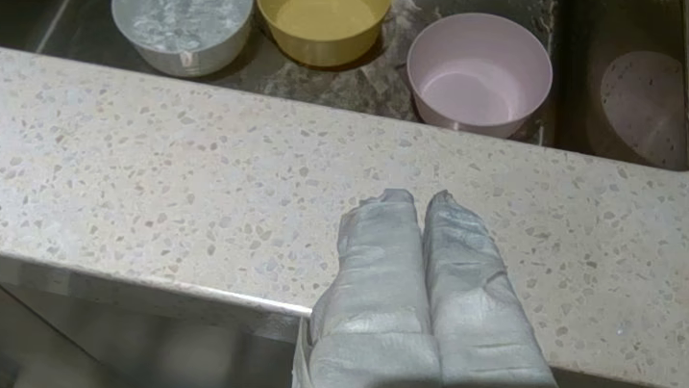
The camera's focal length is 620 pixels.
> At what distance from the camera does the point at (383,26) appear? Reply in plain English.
The depth is 24.2 in.
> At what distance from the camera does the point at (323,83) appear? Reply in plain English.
The depth is 22.9 in.
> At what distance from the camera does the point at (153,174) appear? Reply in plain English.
The depth is 10.6 in.
